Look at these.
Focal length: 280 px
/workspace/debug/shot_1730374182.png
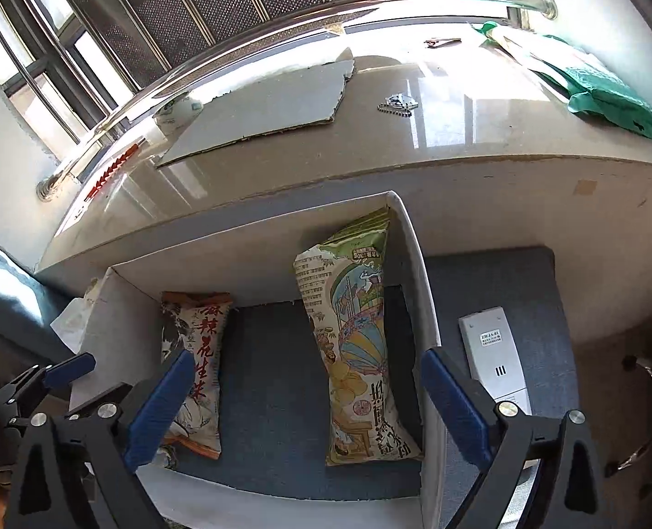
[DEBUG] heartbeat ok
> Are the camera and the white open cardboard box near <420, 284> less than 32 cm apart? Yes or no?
Yes
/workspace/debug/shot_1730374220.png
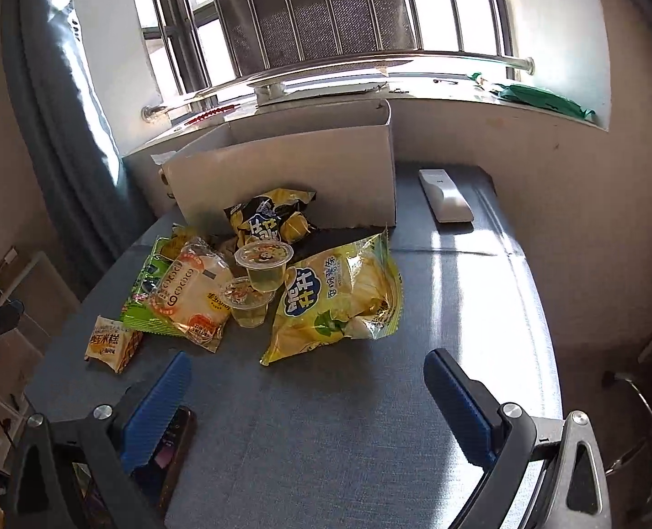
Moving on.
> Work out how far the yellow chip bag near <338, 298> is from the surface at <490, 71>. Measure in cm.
Somewhere around 103.6 cm.
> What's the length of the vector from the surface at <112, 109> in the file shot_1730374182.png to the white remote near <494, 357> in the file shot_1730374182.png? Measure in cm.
That's roughly 92.9 cm.
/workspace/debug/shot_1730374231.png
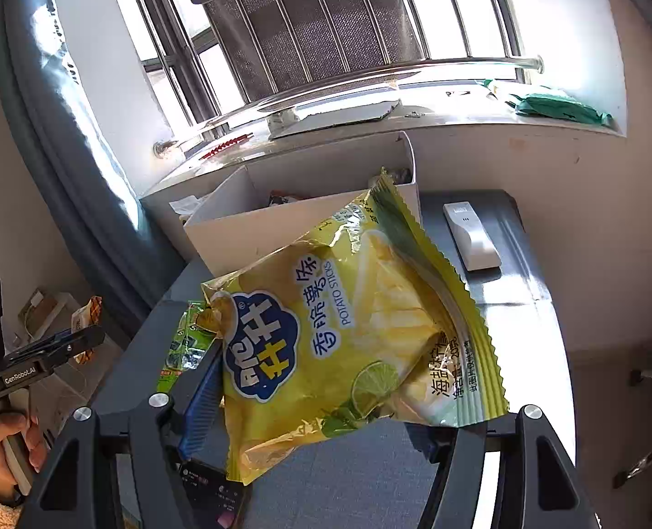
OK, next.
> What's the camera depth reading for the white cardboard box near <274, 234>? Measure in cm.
30.7 cm, roughly.
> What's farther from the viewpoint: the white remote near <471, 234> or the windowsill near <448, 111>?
The windowsill is farther.
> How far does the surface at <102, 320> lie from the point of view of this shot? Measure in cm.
The surface at <102, 320> sits about 79.4 cm away.
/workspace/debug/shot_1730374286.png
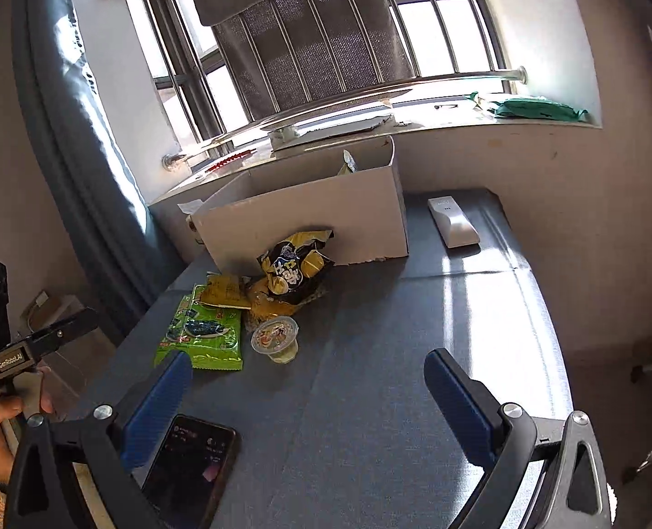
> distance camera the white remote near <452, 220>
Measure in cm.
Approximately 33.5 cm.
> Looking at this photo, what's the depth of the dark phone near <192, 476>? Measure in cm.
15.7 cm, roughly.
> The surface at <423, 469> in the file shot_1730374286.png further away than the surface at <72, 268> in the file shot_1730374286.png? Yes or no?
No
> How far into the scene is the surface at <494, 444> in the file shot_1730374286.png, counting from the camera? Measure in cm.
5.6 cm or so.
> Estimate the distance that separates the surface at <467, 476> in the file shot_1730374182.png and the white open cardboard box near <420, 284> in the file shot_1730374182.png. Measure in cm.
Roughly 17.0 cm in a straight line.
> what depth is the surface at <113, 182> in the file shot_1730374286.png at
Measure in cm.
Maybe 55.5 cm.
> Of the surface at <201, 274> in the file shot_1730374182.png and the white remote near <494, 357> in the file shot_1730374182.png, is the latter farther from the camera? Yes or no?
No
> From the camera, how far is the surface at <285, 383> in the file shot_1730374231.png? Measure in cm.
Its depth is about 8.1 cm.
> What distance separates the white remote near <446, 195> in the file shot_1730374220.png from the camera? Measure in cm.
I'd say 30.6 cm.
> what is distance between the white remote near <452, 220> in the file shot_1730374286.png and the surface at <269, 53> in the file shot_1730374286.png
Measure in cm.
Just about 88.6 cm.
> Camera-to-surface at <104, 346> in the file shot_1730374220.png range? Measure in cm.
It's about 21.1 cm away.
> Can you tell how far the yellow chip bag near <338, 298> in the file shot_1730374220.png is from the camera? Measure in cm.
Depth: 18.6 cm.
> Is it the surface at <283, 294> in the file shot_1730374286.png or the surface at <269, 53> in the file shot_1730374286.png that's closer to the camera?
That's the surface at <283, 294> in the file shot_1730374286.png.
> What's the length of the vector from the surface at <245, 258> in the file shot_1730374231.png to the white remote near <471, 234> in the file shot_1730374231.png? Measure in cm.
27.8 cm or so.
